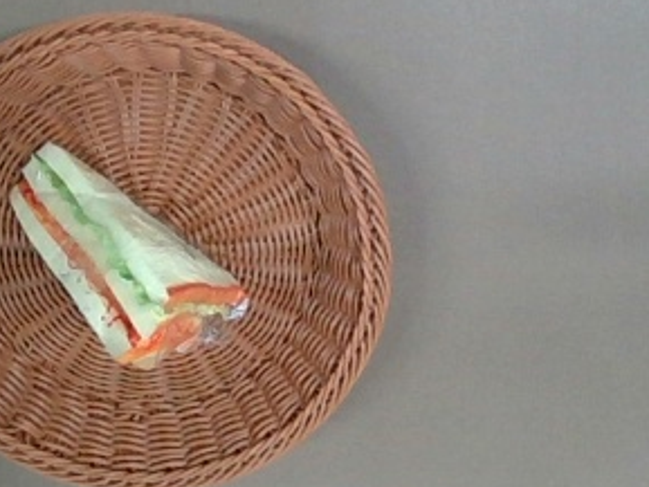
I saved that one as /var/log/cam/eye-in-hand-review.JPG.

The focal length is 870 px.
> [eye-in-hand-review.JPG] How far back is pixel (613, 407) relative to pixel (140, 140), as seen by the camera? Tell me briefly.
Around 101mm deeper.
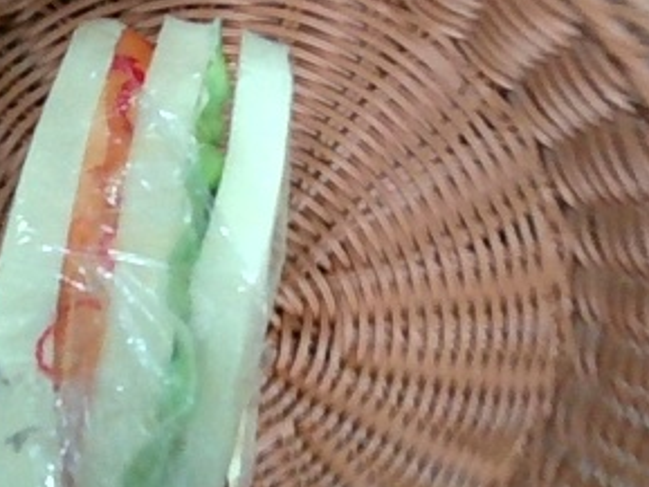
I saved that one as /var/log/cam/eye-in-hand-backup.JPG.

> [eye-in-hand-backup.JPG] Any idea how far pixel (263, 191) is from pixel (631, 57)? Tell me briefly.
Best guess: 117mm.
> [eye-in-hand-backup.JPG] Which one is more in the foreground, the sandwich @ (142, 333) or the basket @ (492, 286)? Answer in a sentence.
The sandwich is closer to the camera.
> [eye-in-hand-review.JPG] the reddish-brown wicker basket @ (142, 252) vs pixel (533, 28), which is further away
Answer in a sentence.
Pixel (533, 28), it's more distant.
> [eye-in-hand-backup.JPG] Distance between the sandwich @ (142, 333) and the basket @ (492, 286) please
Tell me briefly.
~161mm
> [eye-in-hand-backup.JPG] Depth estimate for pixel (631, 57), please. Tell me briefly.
Roughly 210mm from the viewpoint.
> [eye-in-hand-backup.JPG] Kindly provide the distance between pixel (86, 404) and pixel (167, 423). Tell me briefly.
About 11mm apart.
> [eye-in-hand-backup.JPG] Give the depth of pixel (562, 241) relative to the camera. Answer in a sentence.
I'd say 262mm.
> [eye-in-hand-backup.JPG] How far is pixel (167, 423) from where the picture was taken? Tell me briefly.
Roughly 120mm.
